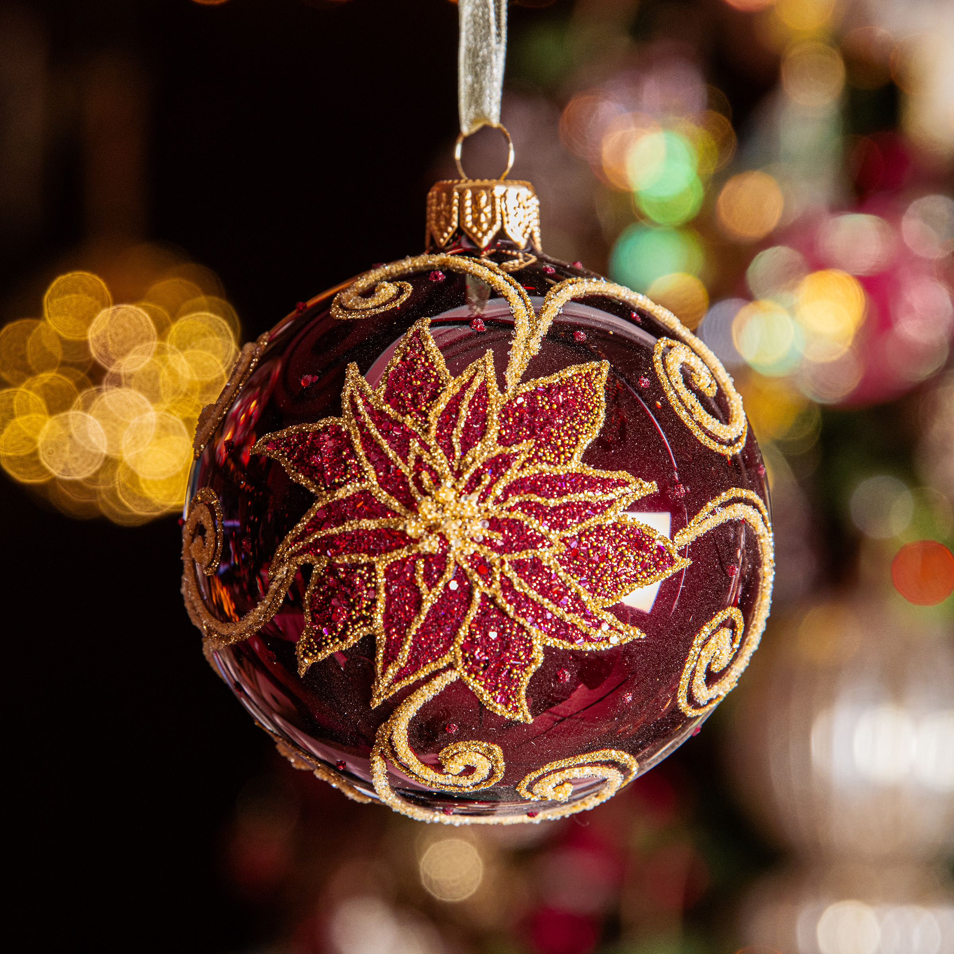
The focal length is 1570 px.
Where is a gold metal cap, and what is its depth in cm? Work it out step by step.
Location: (483, 212)
Edges: (427, 211), (539, 214)
Span in the image = sqrt((539 - 427)^2 + (214 - 211)^2) = 112 px
Real span: about 1.5 cm
Distance = focal length * real span / span in the image = 1570 * 1.5 / 112 = 21.0 cm
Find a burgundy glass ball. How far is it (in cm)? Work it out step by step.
Location: (479, 533)
Edges: (188, 509), (770, 562)
Span in the image = sqrt((770 - 188)^2 + (562 - 509)^2) = 584 px
Real span: about 7.5 cm
Distance = focal length * real span / span in the image = 1570 * 7.5 / 584 = 20.2 cm
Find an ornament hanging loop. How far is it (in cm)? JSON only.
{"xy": [466, 134], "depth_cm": 22.3}
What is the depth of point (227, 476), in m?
0.207
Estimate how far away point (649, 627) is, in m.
0.200
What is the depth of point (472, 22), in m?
0.221
